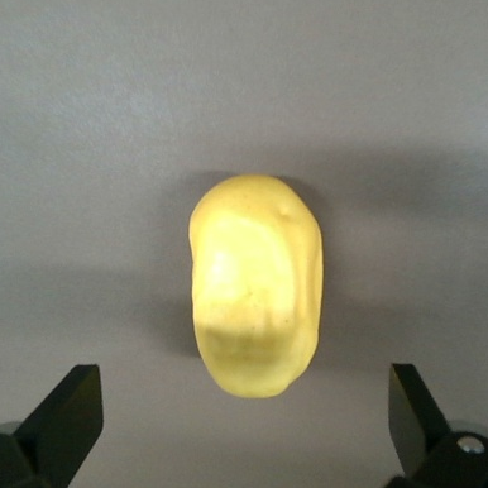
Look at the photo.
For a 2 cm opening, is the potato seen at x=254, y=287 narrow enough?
No.

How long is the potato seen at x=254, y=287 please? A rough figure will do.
9 cm.

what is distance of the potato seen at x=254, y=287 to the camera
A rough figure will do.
19 cm.

